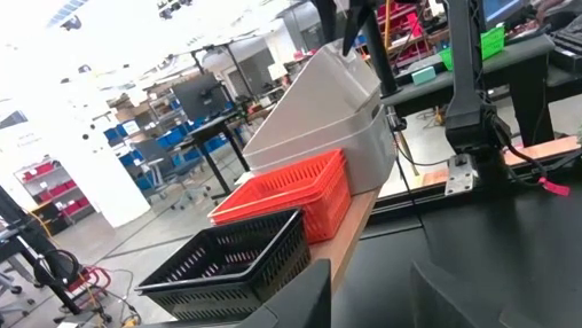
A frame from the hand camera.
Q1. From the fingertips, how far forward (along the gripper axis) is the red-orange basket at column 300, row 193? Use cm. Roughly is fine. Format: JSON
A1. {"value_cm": 28}

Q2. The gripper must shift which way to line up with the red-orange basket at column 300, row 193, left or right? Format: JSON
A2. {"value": "left"}

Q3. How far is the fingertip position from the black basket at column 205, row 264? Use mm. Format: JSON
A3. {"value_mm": 368}

